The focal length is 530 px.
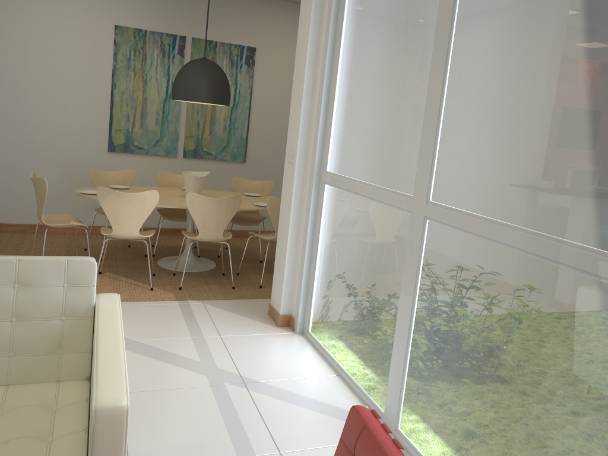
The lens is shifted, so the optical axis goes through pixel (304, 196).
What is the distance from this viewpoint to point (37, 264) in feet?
7.07

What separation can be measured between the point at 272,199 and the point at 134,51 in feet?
9.26

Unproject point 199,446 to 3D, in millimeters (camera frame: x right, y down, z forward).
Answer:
(-505, 1204, 2533)

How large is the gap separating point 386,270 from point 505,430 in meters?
1.09

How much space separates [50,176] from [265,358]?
4.06m

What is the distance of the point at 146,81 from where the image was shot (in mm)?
6430

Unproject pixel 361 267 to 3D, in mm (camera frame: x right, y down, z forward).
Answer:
(357, 435, 3244)

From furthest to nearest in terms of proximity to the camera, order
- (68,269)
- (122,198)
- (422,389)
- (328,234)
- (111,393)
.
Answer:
(122,198) → (328,234) → (422,389) → (68,269) → (111,393)

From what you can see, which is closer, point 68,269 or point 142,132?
point 68,269

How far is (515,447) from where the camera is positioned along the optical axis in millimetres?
2019

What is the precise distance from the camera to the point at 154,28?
6385 millimetres

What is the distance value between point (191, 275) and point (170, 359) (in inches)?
74.7

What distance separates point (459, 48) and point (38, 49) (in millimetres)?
5243

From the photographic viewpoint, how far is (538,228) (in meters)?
1.97

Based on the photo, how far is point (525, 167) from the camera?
204 cm

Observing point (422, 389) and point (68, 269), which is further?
point (422, 389)

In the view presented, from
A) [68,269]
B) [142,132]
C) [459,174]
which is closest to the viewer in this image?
[68,269]

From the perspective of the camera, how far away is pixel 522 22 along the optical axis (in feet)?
6.87

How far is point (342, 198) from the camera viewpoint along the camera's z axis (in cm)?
355

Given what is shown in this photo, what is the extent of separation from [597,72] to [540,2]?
1.37ft

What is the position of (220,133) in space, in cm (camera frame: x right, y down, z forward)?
(-109, -83, 685)

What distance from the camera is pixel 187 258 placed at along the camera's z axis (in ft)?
15.7

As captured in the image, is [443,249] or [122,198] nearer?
[443,249]
